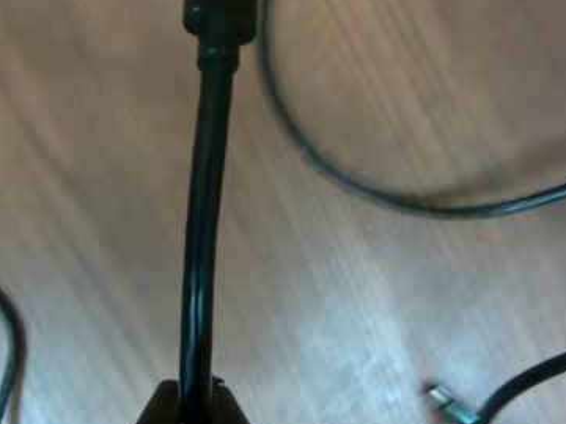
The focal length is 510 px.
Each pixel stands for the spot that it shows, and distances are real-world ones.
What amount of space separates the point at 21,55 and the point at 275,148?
11.8 centimetres

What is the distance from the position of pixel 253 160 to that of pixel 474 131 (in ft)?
0.298

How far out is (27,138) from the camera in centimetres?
20.7

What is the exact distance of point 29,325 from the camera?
0.667 feet

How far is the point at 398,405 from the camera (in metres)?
0.217

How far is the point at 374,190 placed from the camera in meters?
0.220

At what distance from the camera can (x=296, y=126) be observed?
0.716ft

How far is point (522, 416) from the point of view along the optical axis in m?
0.221

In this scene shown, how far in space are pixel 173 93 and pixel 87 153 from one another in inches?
1.77

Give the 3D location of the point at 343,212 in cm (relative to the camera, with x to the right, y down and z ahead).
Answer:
(2.4, 0.0, 21.8)

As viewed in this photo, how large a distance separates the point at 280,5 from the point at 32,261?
15.2 centimetres

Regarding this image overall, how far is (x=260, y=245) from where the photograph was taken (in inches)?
8.45

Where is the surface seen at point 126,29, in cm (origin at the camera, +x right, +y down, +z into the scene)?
(-6.7, -7.9, 21.4)

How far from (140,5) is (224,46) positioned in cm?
14.5

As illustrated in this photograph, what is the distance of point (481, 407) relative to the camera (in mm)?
219

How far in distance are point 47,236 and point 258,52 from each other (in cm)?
11.9

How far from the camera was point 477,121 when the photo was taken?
0.739 ft

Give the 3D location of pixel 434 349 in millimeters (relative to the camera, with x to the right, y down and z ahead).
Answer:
(61, 56, 219)
